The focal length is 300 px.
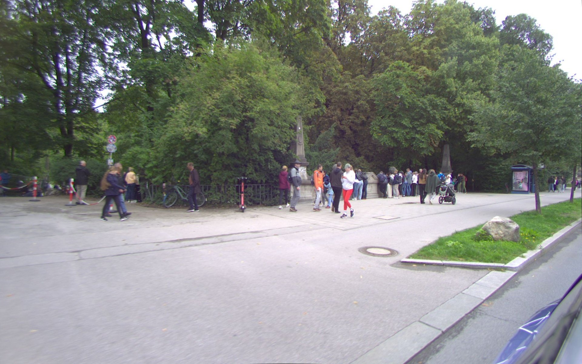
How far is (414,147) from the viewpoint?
24369mm

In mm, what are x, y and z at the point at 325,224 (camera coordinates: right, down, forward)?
(1049, 1214, 8199)

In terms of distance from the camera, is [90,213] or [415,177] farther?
[415,177]

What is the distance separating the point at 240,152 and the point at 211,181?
1.76 m

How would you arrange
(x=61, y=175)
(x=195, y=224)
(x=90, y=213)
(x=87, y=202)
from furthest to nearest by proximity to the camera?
1. (x=61, y=175)
2. (x=87, y=202)
3. (x=90, y=213)
4. (x=195, y=224)

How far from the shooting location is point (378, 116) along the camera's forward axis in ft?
82.6

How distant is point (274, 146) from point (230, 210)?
3.52m

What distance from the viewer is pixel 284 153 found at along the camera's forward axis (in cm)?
1309

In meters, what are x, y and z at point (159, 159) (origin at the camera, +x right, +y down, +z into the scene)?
(-5.51, -0.78, 12.98)

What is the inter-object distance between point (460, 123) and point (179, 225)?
25119 mm

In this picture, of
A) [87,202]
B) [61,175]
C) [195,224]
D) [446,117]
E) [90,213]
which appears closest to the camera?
[195,224]

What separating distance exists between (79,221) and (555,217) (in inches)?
592

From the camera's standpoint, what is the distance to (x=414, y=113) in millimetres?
24326

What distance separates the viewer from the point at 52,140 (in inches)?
823

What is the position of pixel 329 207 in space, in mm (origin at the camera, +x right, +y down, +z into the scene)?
(1752, 1140, 12543)

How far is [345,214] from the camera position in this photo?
980 cm

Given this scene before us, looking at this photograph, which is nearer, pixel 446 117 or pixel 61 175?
pixel 61 175

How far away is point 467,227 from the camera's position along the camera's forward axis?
26.2 ft

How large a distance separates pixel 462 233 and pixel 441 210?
465 centimetres

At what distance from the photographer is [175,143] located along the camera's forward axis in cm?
1257

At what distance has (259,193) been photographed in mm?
13189

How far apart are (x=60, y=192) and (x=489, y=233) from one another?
21917mm
